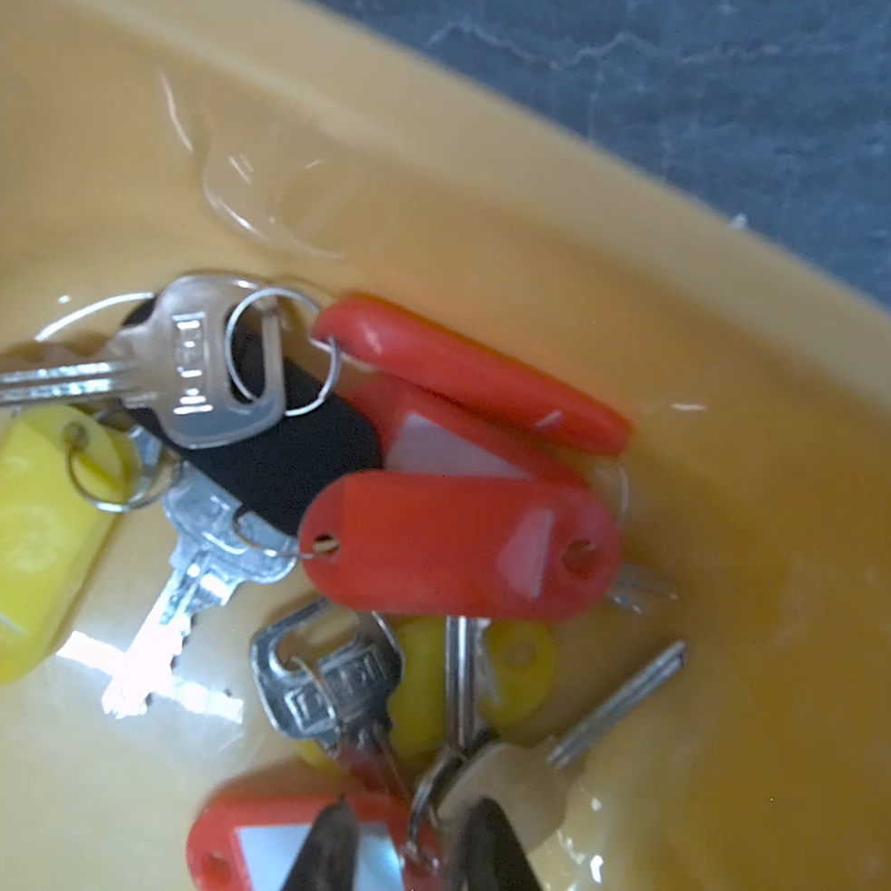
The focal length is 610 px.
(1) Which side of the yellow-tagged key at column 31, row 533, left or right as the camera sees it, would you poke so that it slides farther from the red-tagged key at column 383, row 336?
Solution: right
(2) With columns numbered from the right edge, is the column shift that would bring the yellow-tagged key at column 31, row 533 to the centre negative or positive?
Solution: negative
